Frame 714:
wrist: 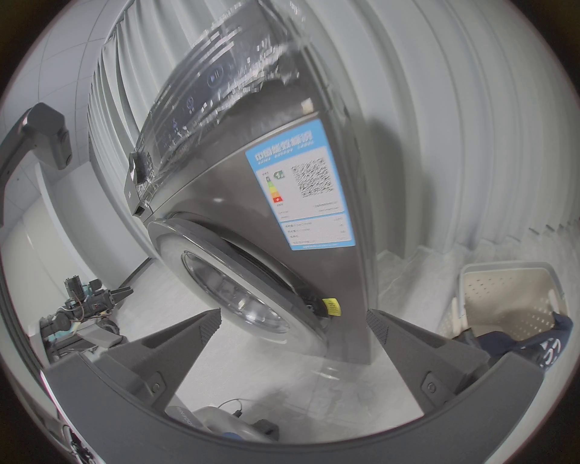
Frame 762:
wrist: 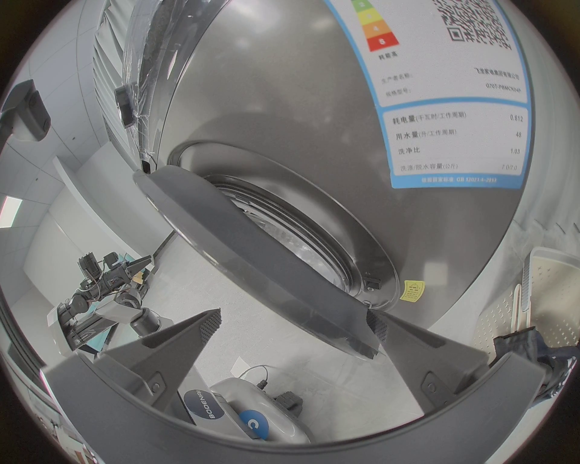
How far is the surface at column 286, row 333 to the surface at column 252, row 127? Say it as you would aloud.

seventy-four centimetres

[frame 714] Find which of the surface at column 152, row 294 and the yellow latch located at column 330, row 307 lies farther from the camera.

the surface at column 152, row 294

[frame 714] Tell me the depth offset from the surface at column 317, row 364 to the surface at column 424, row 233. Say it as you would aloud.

sixteen centimetres

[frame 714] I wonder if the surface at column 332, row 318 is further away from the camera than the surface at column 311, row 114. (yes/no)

yes

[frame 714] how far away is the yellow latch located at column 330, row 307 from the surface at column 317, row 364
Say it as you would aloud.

fifty centimetres

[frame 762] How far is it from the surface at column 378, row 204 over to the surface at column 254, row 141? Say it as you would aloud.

eight centimetres

